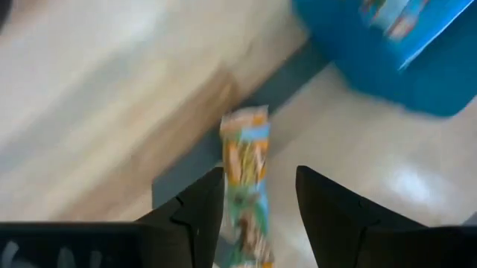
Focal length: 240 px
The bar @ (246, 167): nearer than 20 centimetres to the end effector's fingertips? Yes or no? Yes.
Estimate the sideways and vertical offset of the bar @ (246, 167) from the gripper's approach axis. Left 0.6 centimetres, then down 2.8 centimetres.
